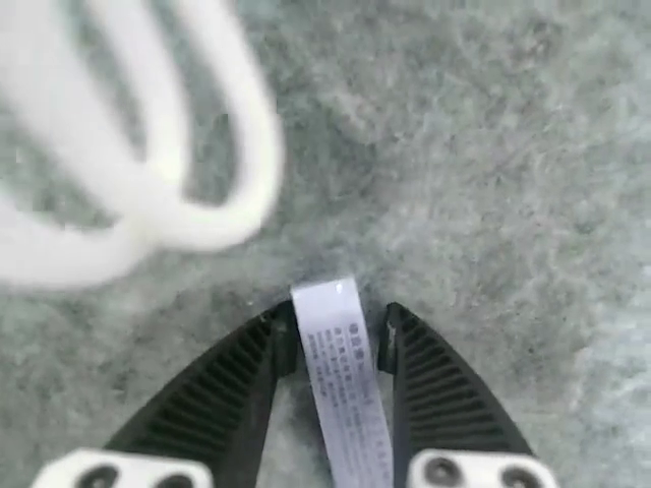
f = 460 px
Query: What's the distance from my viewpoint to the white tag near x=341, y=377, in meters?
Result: Approximately 0.110 m.
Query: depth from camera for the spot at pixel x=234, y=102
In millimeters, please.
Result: It's 115 mm away.
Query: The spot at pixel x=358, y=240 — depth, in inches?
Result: I'd say 4.8 in.
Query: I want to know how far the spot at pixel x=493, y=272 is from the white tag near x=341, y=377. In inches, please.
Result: Around 2.0 in, point to point.
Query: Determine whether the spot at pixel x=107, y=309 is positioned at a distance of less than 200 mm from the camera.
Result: Yes
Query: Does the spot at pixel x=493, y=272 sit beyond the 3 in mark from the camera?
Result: Yes
